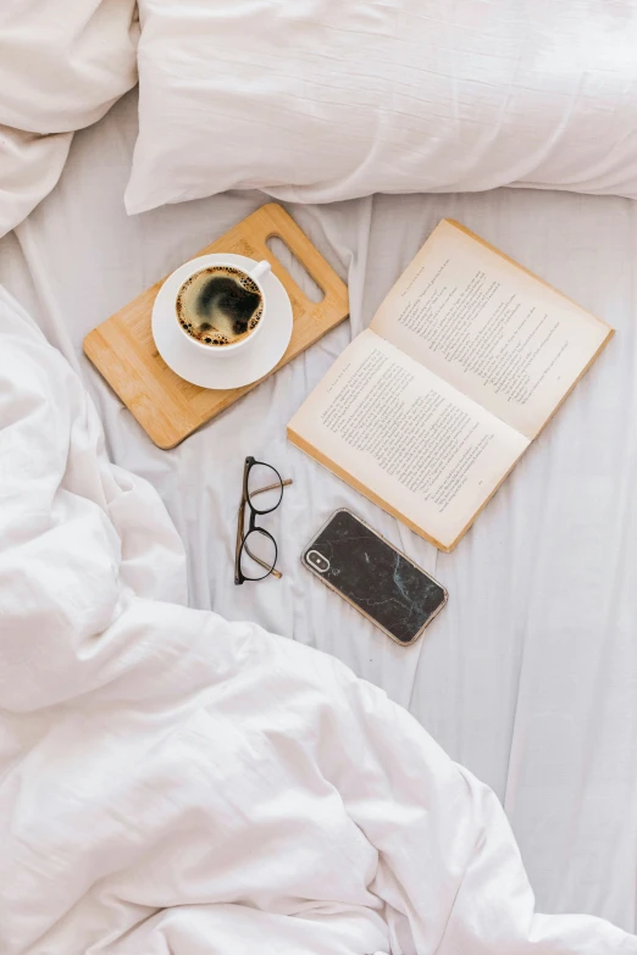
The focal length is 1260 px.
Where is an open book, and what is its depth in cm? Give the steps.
Pixel: (447, 383)
Edges: (361, 490), (535, 276)
Apparent size = √((535 - 361)² + (490 - 276)²) = 276 px
Actual size ≈ 28.6 cm
Distance = focal length · actual size / apparent size = 1260 · 28.6 / 276 = 130.6 cm
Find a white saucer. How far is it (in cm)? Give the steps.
Pixel: (217, 361)
Edges: (153, 333), (291, 334)
Apparent size = √((291 - 153)² + (334 - 333)²) = 138 px
Actual size ≈ 14.2 cm
Distance = focal length · actual size / apparent size = 1260 · 14.2 / 138 = 129.7 cm
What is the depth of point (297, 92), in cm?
123.8
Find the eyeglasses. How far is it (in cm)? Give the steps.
Pixel: (256, 537)
Edges: (251, 579), (262, 462)
Apparent size = √((262 - 251)² + (579 - 462)²) = 118 px
Actual size ≈ 12.0 cm
Distance = focal length · actual size / apparent size = 1260 · 12.0 / 118 = 128.1 cm
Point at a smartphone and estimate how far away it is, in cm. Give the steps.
Pixel: (374, 577)
Edges: (319, 531), (430, 622)
Apparent size = √((430 - 319)² + (622 - 531)²) = 144 px
Actual size ≈ 14.5 cm
Distance = focal length · actual size / apparent size = 1260 · 14.5 / 144 = 126.9 cm
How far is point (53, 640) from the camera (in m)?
1.080
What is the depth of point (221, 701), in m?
1.120
